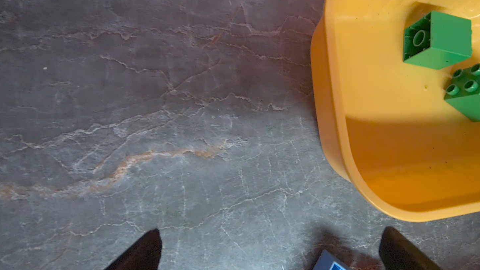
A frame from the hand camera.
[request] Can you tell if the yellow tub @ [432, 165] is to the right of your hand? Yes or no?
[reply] yes
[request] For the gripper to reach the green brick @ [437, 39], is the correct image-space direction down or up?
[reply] up
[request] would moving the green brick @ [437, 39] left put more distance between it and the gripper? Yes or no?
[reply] no
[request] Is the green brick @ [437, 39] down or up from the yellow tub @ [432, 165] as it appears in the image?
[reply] up
